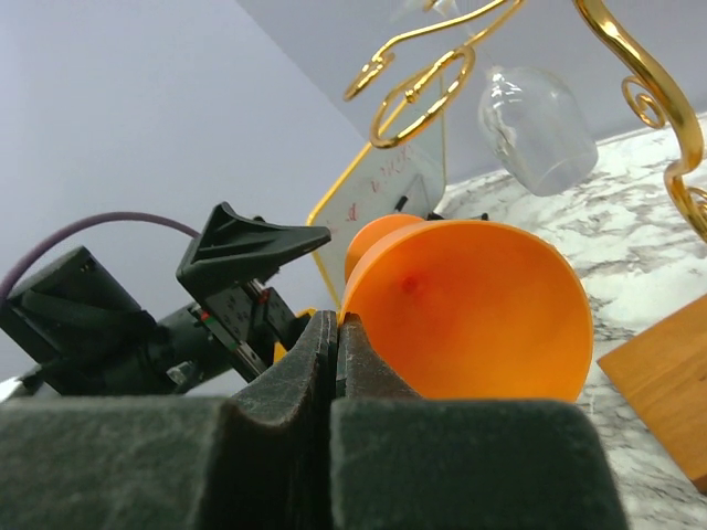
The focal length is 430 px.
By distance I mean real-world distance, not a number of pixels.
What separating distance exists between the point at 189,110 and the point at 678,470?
82.3 centimetres

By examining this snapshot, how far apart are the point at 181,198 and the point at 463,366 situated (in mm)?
699

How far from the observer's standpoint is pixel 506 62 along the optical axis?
0.631 m

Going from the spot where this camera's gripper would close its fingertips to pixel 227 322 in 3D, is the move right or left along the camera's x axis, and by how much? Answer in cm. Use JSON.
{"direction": "left", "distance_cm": 7.2}

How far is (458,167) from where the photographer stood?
870mm

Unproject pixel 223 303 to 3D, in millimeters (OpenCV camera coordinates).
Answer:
(-81, 21, 263)

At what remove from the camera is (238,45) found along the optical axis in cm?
82.2

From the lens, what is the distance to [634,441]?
336mm

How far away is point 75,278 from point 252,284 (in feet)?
0.373

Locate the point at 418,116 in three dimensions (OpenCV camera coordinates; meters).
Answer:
(0.089, -0.220, 0.625)

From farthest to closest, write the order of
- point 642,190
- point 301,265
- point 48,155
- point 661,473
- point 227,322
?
1. point 301,265
2. point 48,155
3. point 642,190
4. point 661,473
5. point 227,322

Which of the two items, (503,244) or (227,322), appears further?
(227,322)

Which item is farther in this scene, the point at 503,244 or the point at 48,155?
the point at 48,155

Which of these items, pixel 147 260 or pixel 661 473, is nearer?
pixel 661 473

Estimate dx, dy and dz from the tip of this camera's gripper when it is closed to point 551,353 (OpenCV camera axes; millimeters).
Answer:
(77, 12, 8)

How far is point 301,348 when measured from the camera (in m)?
0.107

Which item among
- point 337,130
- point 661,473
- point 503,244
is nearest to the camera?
point 503,244

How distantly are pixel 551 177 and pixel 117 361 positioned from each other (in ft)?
1.130

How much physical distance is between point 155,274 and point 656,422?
0.705 metres

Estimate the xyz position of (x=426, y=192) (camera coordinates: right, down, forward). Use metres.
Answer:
(0.123, -0.132, 0.759)

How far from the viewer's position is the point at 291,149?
0.869 metres

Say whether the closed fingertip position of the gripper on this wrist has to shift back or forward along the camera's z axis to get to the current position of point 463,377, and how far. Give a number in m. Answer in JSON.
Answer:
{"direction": "forward", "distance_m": 0.025}

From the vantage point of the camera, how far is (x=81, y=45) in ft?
2.248

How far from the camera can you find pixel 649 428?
0.317 metres

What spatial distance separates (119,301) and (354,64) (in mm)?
666

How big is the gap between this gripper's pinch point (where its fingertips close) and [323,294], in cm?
74.1

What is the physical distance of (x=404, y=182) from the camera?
0.674 metres
